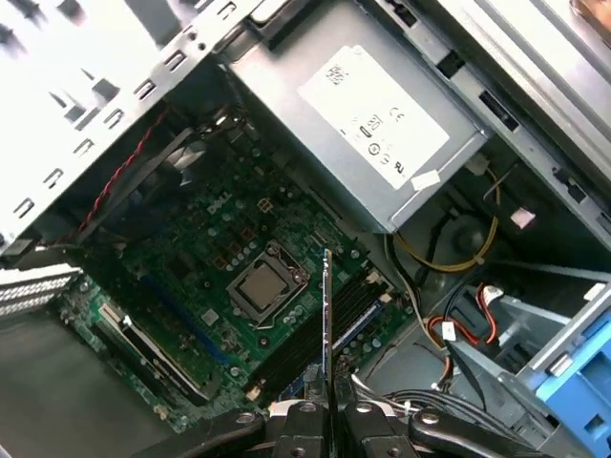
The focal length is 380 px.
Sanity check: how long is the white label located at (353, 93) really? 0.078 m.
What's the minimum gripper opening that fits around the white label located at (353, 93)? 0.043 m.
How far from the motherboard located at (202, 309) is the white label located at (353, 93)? 0.239 m.
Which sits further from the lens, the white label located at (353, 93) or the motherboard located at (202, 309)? The motherboard.
